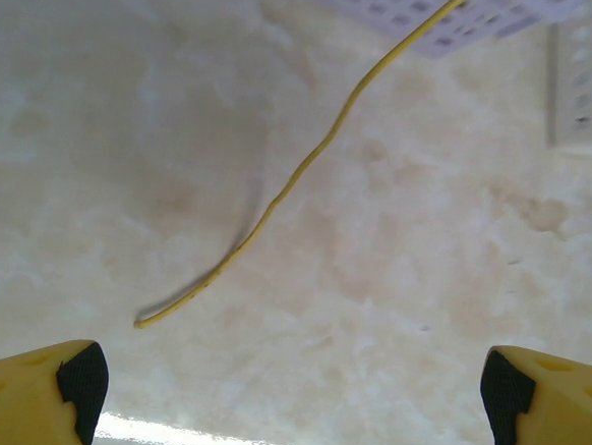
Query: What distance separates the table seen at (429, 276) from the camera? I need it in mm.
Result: 246mm
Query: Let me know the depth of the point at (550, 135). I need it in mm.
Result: 285mm
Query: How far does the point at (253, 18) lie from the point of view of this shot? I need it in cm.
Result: 20.5cm
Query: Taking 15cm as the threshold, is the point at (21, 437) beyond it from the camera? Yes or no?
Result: no
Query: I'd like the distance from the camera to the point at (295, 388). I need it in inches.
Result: 8.4in
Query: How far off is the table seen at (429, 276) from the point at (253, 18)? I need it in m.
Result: 0.178m
